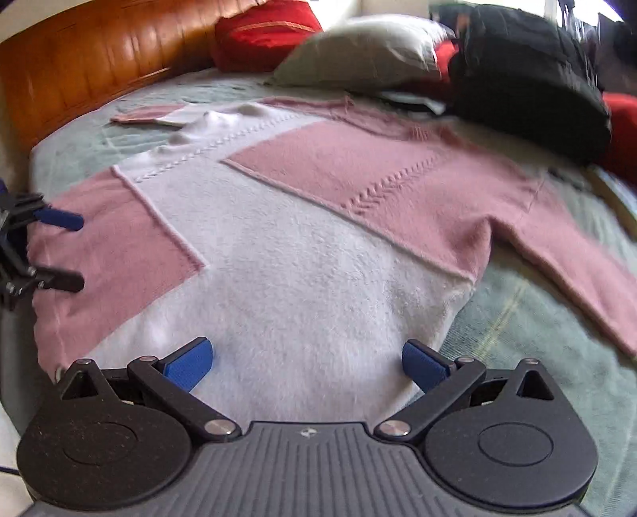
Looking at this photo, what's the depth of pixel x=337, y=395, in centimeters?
13.3 cm
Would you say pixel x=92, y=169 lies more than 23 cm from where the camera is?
Yes
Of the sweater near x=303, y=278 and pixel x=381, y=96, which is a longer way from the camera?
Pixel x=381, y=96
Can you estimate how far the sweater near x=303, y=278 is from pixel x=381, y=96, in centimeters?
50.0 cm
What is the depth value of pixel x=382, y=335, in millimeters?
153 mm
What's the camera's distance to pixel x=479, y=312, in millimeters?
166 mm
